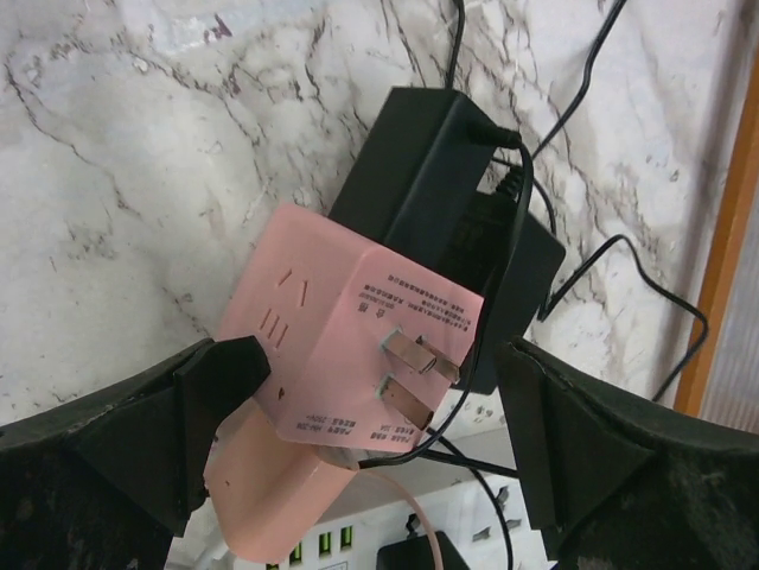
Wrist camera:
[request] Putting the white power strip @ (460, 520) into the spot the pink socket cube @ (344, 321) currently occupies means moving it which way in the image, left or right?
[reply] left
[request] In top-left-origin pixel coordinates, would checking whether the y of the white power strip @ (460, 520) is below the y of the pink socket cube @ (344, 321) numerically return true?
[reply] no
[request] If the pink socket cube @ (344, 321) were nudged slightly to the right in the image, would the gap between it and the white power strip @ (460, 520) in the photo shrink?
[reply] yes
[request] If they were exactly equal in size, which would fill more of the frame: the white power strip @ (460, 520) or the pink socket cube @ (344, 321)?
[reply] the pink socket cube
